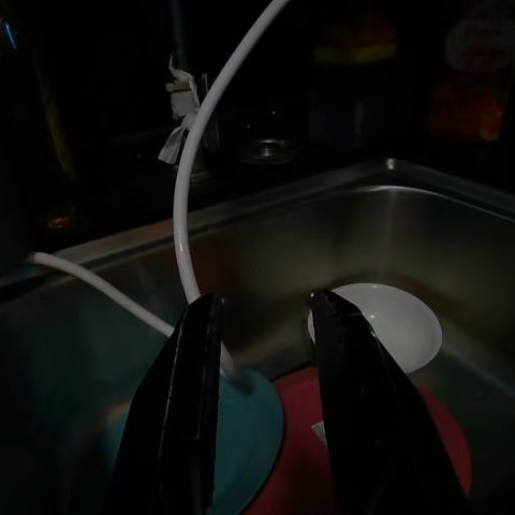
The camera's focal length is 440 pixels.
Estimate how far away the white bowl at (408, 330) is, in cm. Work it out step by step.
Real size ≈ 12.1 cm
Endpoints: (366, 283), (433, 358)
Apparent size = √((433 - 366)² + (358 - 283)²) = 101 px
Distance = focal length · real size / apparent size = 440 · 12.1 / 101 = 52.7 cm
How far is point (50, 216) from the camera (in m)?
0.413
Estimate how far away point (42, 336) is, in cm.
37.8
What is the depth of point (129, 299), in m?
0.410
